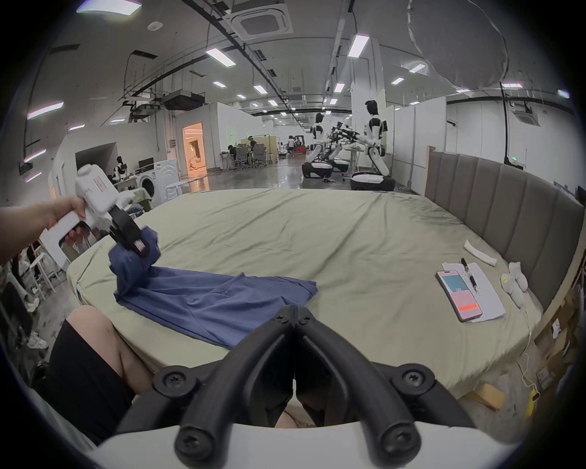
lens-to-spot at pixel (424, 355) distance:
186 mm
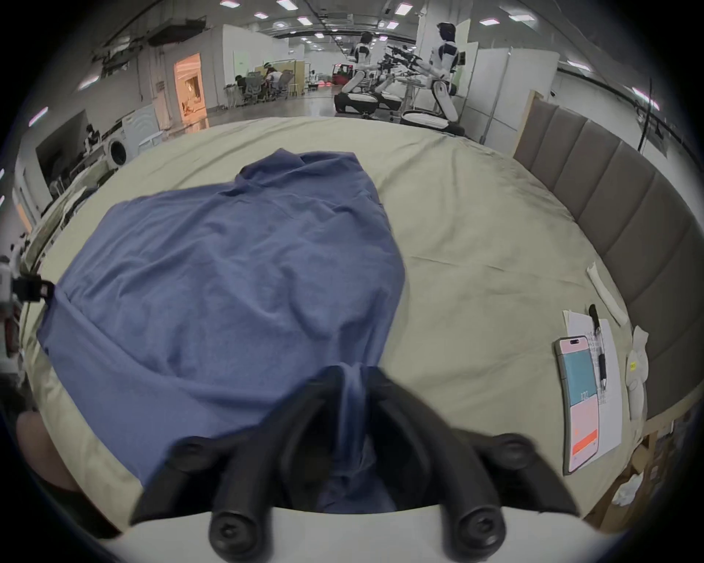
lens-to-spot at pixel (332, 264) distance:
168 mm
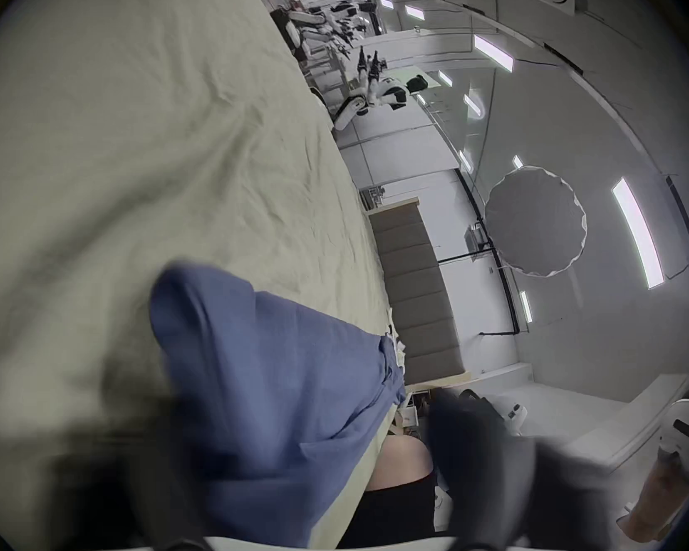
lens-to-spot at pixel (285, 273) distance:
188 mm
